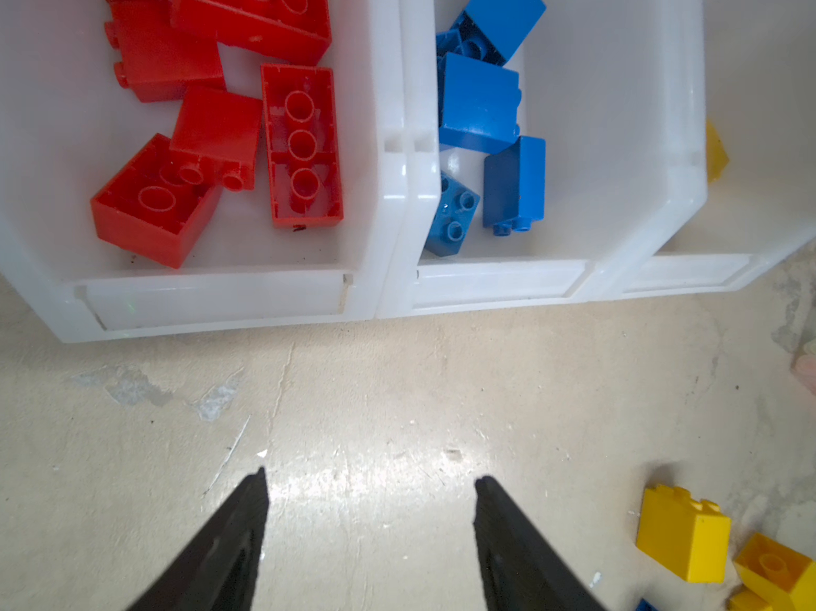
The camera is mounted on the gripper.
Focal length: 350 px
Relative to the gripper's fingertips, which is closer, the blue brick near (478, 89) or the yellow lego near (684, 535)? Return JSON. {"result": "blue brick"}
Seen in the photo, is the yellow lego near (684, 535) positioned left or right of the blue lego near (513, 169)? Return JSON. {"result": "right"}
Compared with the blue lego near (513, 169), is the yellow lego near (684, 535) down or up in the picture? Return JSON. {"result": "down"}
